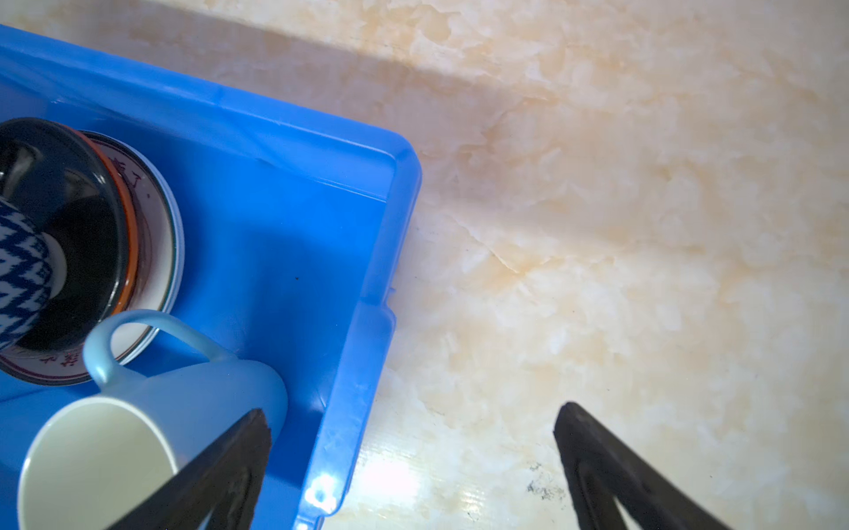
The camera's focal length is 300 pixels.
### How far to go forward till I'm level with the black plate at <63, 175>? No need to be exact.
Roughly 15 centimeters.

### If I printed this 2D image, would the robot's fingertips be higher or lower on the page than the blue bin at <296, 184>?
The robot's fingertips are lower in the 2D image.

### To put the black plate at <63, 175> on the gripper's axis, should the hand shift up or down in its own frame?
Go up.

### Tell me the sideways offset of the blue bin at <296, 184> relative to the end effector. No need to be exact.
Something like 9 centimeters left.

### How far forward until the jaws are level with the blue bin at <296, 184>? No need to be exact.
18 centimeters ahead.

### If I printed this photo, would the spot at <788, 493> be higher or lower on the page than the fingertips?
The spot at <788, 493> is lower in the photo.

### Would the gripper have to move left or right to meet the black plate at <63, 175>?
That's left.

